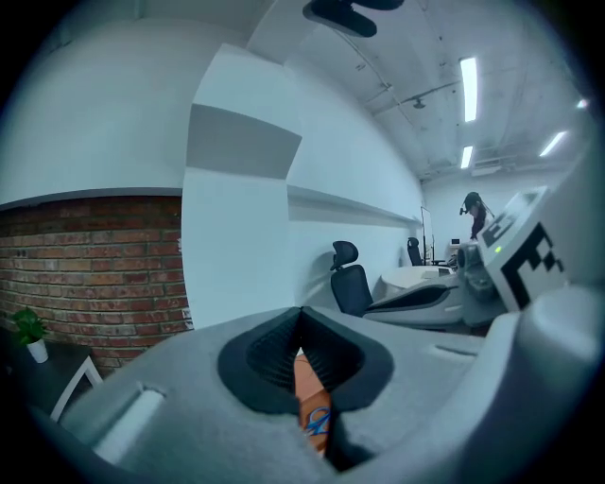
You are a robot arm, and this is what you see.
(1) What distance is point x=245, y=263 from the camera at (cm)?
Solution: That's 50.4 centimeters.
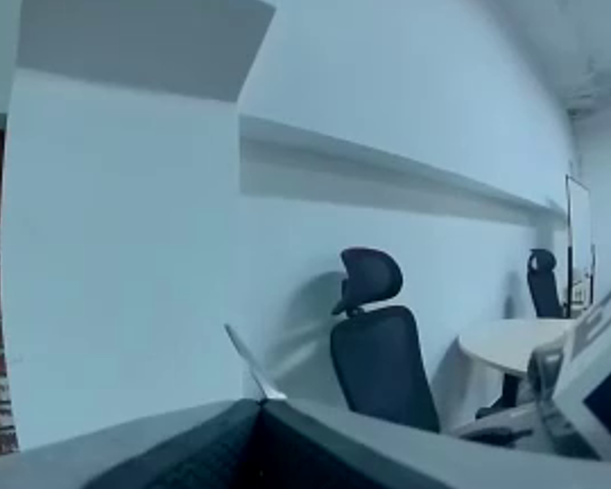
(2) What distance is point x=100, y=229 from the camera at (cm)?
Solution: That's 48.6 centimeters.
